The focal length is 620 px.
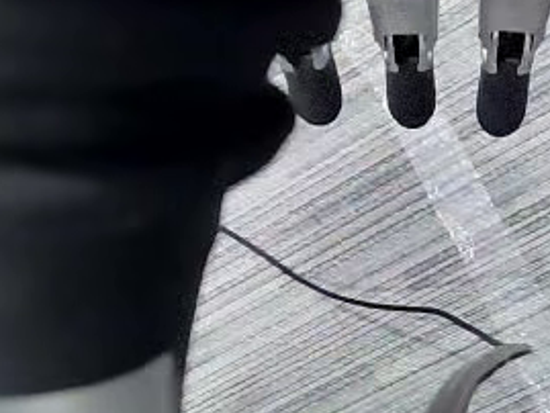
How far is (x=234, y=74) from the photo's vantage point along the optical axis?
0.196 ft

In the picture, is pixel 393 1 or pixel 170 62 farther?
pixel 393 1

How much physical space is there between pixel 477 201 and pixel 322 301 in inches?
7.30

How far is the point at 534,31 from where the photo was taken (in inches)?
6.02

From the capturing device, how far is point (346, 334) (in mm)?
609

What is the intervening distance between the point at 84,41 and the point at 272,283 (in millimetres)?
610

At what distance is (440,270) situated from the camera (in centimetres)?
57.1

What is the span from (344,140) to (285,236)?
117mm

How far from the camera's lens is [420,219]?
0.586m

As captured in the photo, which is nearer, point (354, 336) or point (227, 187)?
point (227, 187)

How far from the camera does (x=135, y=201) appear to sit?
57 mm

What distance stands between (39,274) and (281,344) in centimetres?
60.1

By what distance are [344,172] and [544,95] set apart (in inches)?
8.26

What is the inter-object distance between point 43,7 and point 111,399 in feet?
0.119

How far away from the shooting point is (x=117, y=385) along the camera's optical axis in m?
0.064

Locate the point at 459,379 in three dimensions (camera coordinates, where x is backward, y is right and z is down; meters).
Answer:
(-0.138, 0.042, 0.040)

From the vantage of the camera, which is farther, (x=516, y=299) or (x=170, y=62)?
(x=516, y=299)

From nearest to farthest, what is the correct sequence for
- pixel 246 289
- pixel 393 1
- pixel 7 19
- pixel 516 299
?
1. pixel 7 19
2. pixel 393 1
3. pixel 516 299
4. pixel 246 289

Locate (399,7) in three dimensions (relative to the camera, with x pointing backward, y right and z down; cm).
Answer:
(-14.9, 3.1, -4.9)

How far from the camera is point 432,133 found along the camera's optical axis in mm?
591

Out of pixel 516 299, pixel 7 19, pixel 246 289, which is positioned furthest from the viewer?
pixel 246 289

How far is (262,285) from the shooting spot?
2.162 ft

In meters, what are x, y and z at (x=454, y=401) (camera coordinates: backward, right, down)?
(-0.118, 0.035, 0.039)
